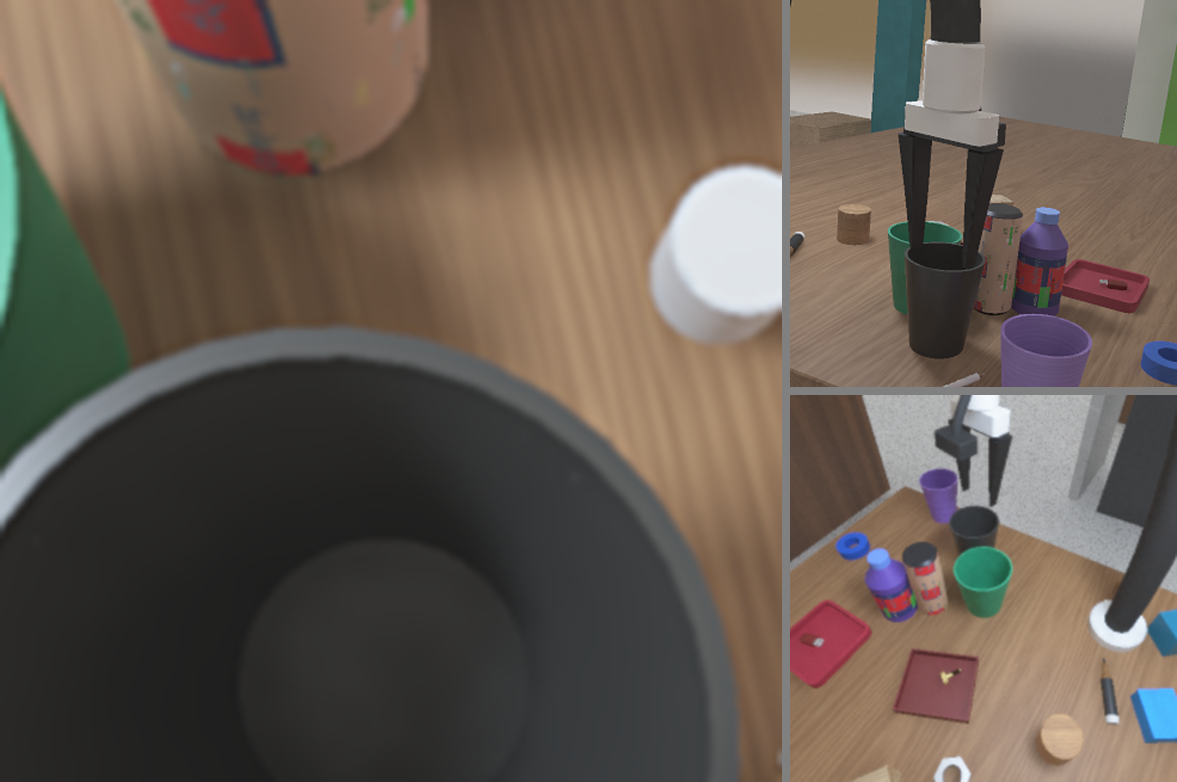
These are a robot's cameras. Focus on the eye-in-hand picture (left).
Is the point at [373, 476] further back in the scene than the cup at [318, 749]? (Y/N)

N

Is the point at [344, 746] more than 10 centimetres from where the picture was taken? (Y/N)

Y

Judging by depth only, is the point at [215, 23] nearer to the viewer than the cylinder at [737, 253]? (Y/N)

Y

